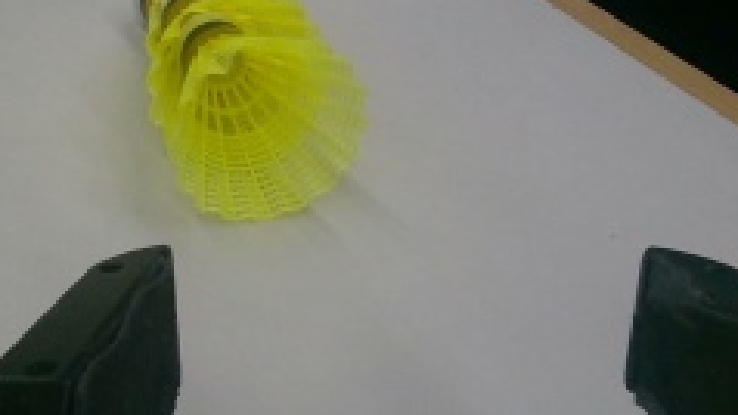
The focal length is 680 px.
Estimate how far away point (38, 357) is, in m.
0.069
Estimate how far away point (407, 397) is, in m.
0.193
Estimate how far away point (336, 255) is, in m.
0.227
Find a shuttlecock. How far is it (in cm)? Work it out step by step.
Location: (258, 97)
Endpoints: (166, 135), (341, 57)
Apparent size = √((341 - 166)² + (135 - 57)²) = 192 px
Real size ≈ 6.3 cm
Distance from the camera = focal length × real size / apparent size = 680 × 6.3 / 192 = 22.3 cm
